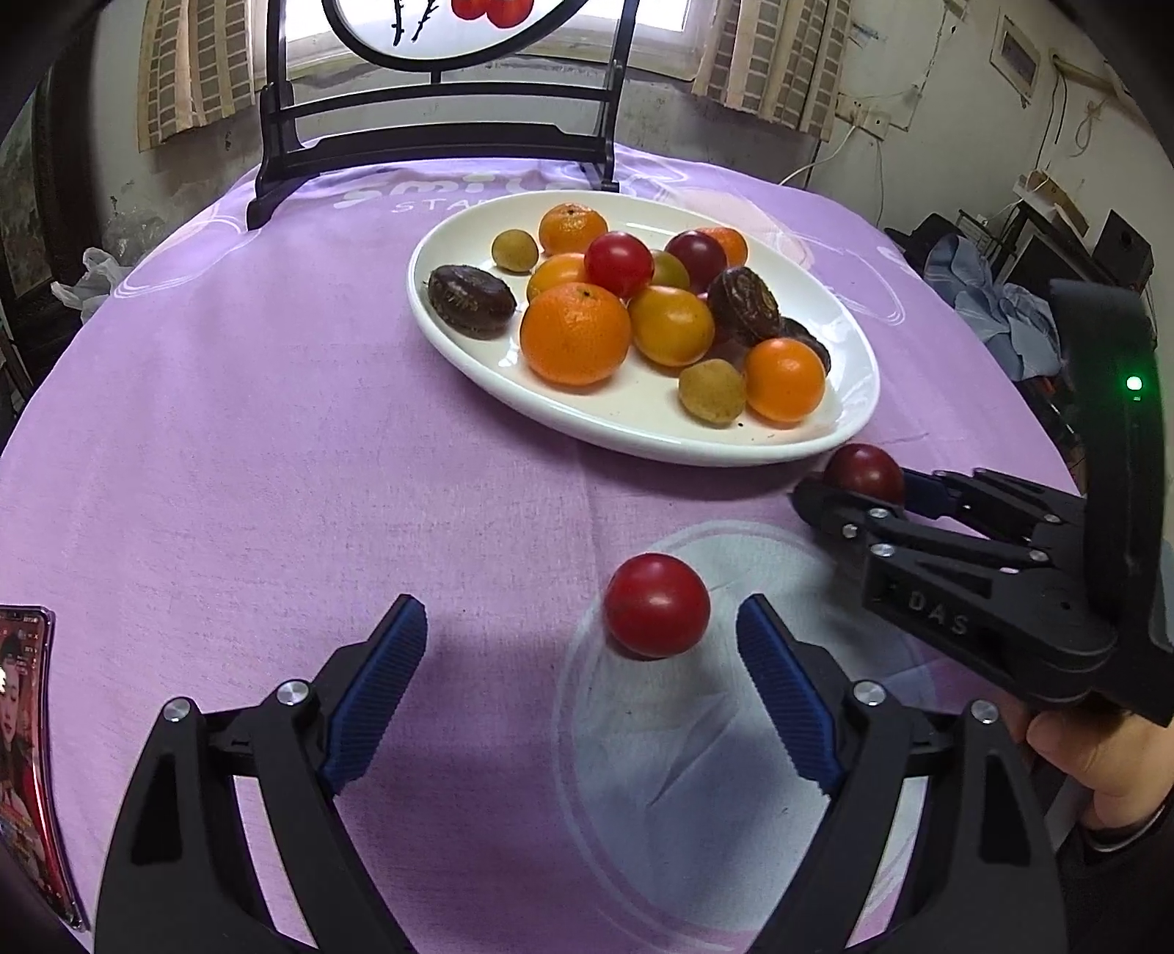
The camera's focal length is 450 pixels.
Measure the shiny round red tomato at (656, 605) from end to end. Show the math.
Real span ≈ 3.2 cm
Opposite edges: (656, 553), (656, 659)
Span in pixels = 659 - 553 = 106 px
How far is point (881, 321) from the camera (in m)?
0.303
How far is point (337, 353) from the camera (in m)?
0.193
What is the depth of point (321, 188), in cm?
34.5
